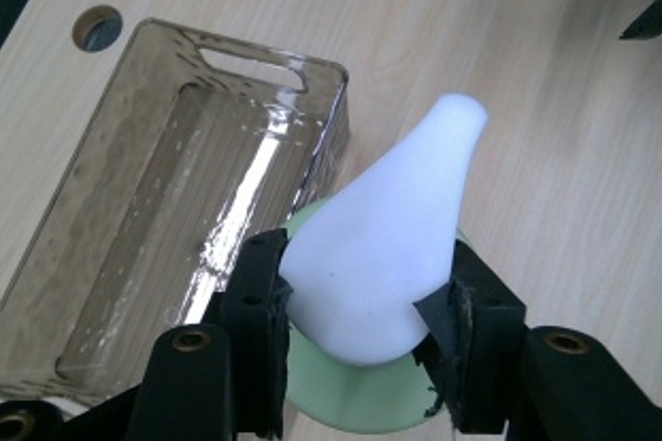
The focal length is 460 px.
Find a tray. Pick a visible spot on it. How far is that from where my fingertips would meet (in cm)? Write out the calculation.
Where the fingertips would meet: at (350, 275), depth: about 11.4 cm
Tray: at (216, 139), depth: about 37.5 cm
Forward = object depth - fingertip depth = 37.5 - 11.4 = 26.1 cm
Right of the fingertips: about -8.7 cm
Down from the fingertips: about -9.3 cm
Straight-line distance = sqrt(forward^2 + right^2 + down^2) = sqrt(26.1^2 + (-8.7)^2 + (-9.3)^2) = 29.0 cm
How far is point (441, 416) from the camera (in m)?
0.31
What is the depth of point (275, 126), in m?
0.37
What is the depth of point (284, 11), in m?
0.39
